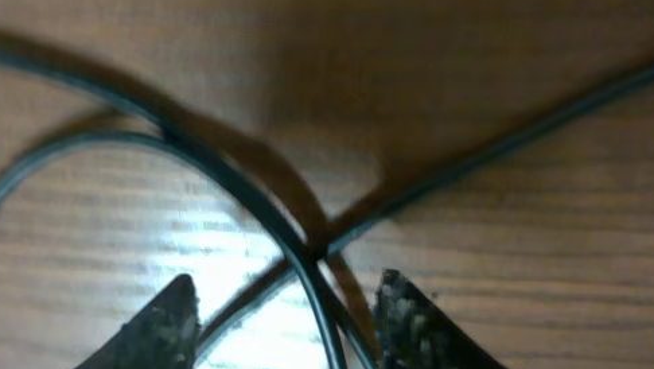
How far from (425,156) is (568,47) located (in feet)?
0.135

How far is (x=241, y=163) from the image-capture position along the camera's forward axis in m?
0.114

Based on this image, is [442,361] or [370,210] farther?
[370,210]

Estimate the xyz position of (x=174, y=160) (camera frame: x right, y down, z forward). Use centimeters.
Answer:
(-4.1, -0.6, 11.3)

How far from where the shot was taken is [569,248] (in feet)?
0.401

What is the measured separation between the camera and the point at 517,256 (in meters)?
0.123

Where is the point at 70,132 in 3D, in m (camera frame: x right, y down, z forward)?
(-0.069, -0.014, 0.110)

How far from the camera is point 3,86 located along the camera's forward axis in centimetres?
10.6

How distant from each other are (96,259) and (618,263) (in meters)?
0.143

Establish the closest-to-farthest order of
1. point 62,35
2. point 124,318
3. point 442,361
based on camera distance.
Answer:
point 442,361 → point 62,35 → point 124,318

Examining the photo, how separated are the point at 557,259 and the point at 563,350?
0.094 ft

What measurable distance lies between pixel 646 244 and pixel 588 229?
0.050 ft

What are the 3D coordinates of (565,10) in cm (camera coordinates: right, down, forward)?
(5.5, -4.0, 10.4)

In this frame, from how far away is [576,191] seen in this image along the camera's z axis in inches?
4.62

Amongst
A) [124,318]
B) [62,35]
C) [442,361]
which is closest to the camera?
[442,361]

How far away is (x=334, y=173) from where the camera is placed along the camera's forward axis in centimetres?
11.5

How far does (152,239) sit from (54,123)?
0.041 m

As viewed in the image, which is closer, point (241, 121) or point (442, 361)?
point (442, 361)

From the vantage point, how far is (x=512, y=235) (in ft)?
0.397

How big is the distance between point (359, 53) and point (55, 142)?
0.084 meters

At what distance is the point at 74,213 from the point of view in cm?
11.8

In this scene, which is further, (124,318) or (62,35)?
(124,318)

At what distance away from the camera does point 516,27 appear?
0.105 m
